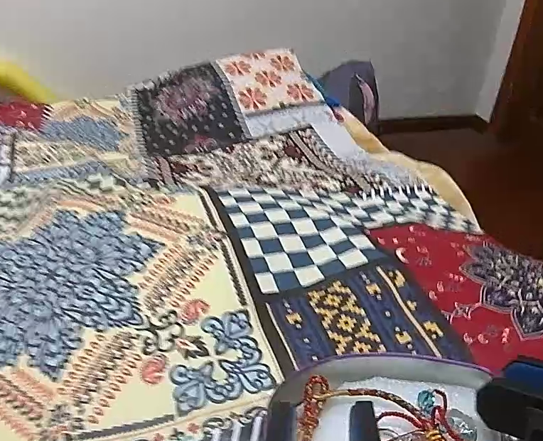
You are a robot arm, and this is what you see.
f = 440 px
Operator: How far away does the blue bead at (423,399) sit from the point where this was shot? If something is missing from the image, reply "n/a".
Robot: Approximately 0.166 m.
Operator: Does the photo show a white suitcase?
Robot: No.
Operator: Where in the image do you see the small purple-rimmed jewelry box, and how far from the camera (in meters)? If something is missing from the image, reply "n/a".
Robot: (456,371), 0.167 m
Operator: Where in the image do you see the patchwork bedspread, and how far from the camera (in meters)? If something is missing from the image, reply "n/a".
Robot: (97,290), 0.237 m
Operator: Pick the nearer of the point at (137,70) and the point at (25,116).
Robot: The point at (25,116).
